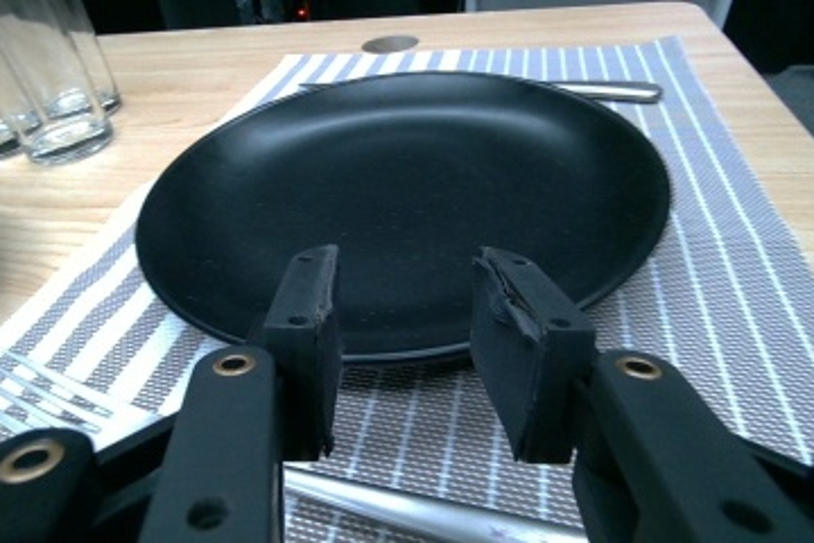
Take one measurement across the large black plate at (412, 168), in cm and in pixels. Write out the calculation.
True span ≈ 19.6 cm
Edge pixels: (141, 217), (665, 217)
Apparent span = 665 - 141 = 524 px
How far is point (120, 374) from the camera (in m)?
0.175
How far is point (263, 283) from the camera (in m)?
0.187
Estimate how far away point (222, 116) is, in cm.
34.9
